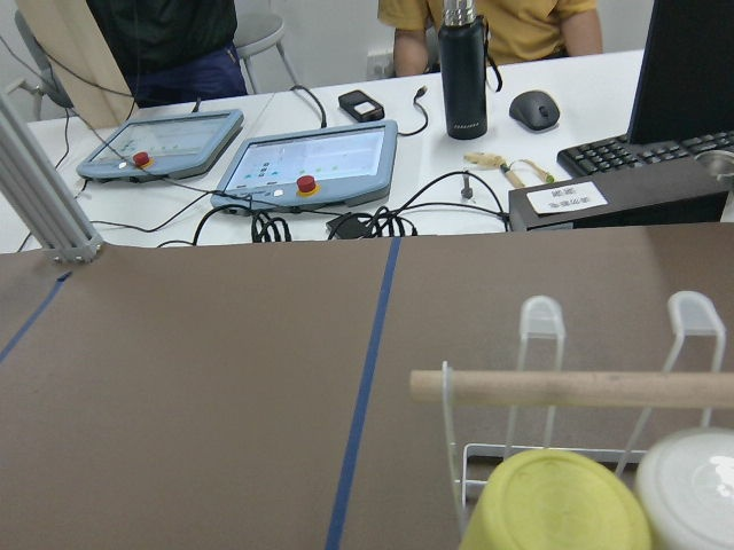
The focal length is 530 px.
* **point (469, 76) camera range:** 32.9 in
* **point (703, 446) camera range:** 7.7 in
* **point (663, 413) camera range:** 14.8 in
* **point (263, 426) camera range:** 16.9 in
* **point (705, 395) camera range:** 7.9 in
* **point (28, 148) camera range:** 22.0 in
